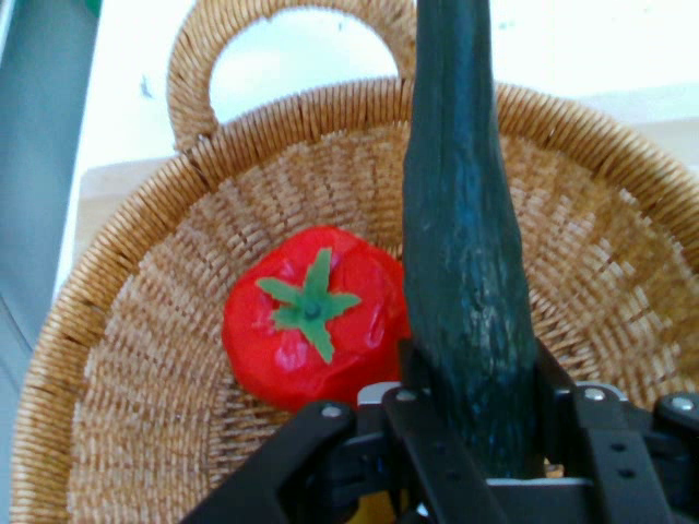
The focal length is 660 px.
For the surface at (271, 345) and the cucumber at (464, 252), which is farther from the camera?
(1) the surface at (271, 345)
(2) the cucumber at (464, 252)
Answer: (1)
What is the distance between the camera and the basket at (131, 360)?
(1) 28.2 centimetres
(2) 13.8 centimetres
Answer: (1)
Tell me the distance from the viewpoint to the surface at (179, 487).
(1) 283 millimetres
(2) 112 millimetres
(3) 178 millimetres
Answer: (1)
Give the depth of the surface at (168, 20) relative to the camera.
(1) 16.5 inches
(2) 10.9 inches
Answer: (1)
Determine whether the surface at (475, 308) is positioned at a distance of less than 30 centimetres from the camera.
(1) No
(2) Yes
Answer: (2)
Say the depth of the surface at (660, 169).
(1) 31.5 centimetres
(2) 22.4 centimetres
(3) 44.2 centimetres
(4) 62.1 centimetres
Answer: (2)
